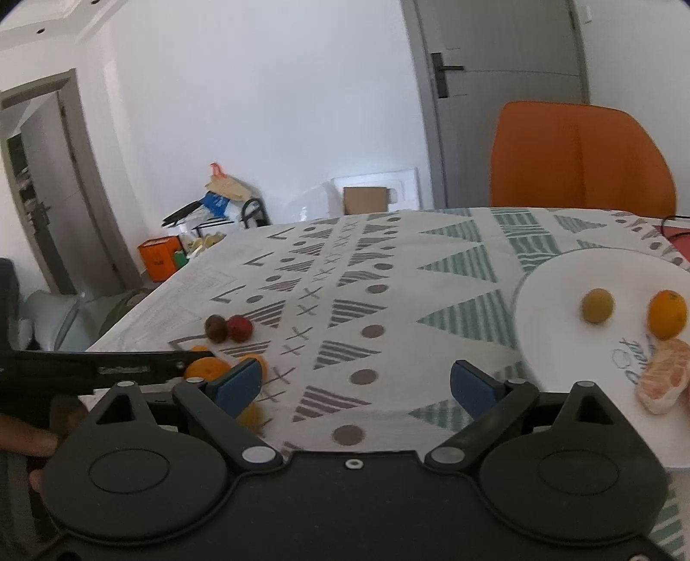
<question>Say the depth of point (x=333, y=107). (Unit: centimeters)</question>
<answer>147.7 cm</answer>
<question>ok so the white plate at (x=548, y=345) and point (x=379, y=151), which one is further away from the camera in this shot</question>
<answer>point (x=379, y=151)</answer>
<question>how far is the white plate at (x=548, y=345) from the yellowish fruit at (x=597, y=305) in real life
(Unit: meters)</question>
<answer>0.060 m</answer>
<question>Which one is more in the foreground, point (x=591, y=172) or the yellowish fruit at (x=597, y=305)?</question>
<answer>the yellowish fruit at (x=597, y=305)</answer>
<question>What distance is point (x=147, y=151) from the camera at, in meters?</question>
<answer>1.850 m</answer>
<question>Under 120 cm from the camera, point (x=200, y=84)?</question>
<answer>nope</answer>
